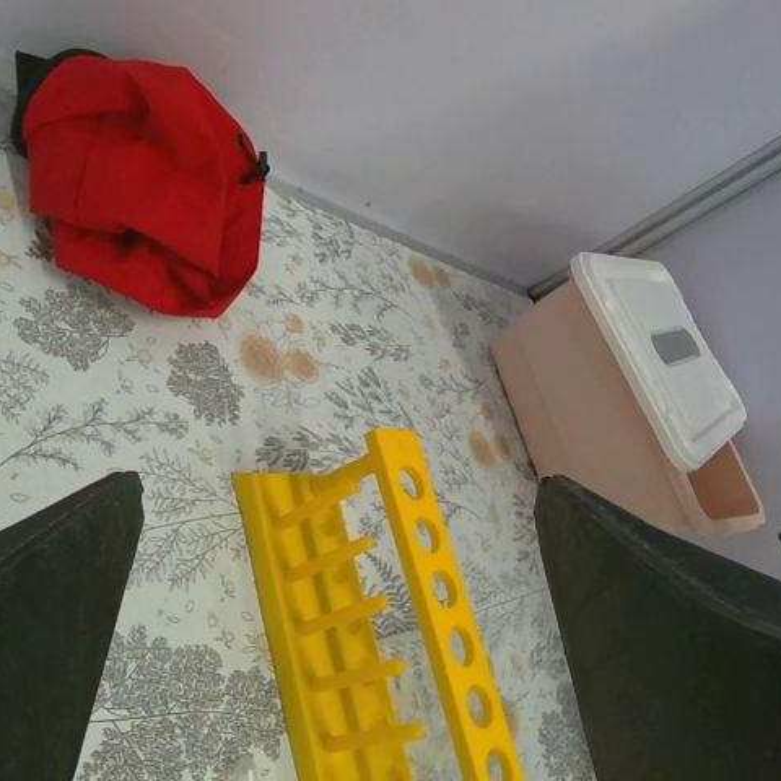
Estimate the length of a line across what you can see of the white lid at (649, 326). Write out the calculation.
Physical span ≈ 20.8 cm
Opposite edges: (612, 255), (716, 451)
Span in pixels = √((716 − 612)² + (451 − 255)²) = 222 px
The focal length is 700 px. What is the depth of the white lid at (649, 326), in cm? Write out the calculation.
Depth = focal length × physical span ÷ span in pixels = 700 × 20.8 ÷ 222 = 65.6 cm
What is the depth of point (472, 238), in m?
0.825
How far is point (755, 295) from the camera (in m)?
0.809
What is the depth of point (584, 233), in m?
0.883
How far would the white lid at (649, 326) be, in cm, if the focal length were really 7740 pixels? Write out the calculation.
Depth = focal length × physical span ÷ span in pixels = 7740 × 20.8 ÷ 222 = 725.2 cm
